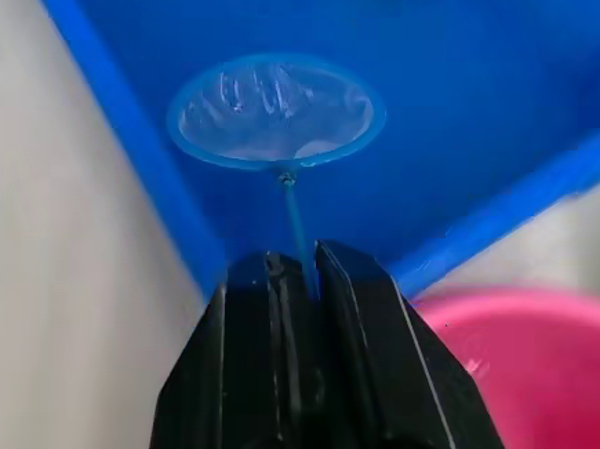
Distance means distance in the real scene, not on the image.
| d(point <48, 272>, point <94, 343>) | 3.9 centimetres |
| d(point <40, 351>, point <537, 387>) | 18.5 centimetres |
| d(point <170, 208>, point <338, 263>) | 9.8 centimetres |
| distance from camera to point <40, 351> | 21.7 centimetres |
| depth to point <537, 387> | 16.7 centimetres |
| point <42, 259> z-depth | 23.0 centimetres |
| point <338, 263> camera range | 7.8 centimetres |
